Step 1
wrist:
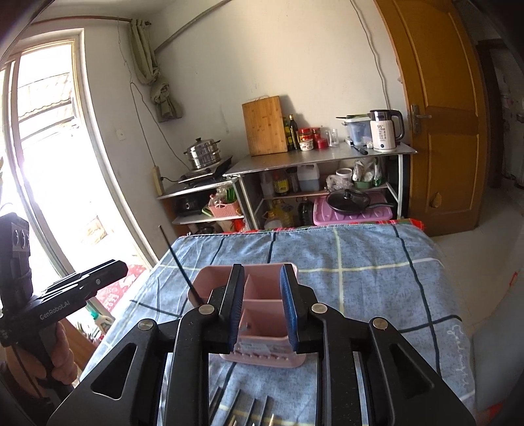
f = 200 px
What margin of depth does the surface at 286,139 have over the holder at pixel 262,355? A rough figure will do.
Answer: 1.2m
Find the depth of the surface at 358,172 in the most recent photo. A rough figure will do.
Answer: 1.3m
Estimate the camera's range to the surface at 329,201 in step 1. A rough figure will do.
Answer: 1.3m
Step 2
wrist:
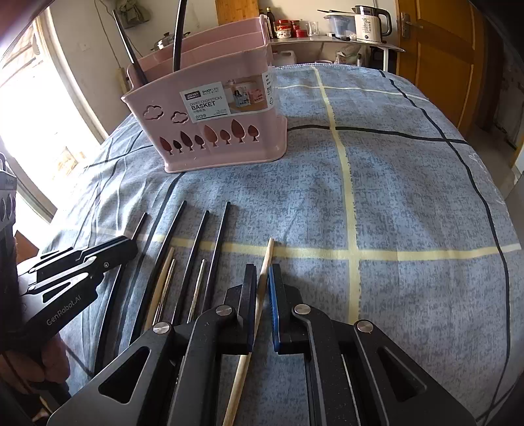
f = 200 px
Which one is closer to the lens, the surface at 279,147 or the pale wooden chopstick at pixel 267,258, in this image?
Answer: the pale wooden chopstick at pixel 267,258
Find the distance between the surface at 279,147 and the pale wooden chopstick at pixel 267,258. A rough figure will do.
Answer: 0.1m
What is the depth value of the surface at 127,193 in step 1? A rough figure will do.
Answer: 1.2m
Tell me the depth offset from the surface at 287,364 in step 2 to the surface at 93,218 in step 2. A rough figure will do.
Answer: 0.1m
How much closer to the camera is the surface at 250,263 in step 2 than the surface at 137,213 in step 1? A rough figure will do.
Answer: 1.2m
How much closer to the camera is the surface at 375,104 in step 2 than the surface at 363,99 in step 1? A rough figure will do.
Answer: 0.9m
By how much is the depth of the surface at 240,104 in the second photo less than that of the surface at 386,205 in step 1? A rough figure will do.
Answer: 1.0m
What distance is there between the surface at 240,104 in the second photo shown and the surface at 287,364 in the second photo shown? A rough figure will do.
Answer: 0.2m
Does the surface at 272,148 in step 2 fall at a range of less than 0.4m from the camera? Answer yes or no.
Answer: yes
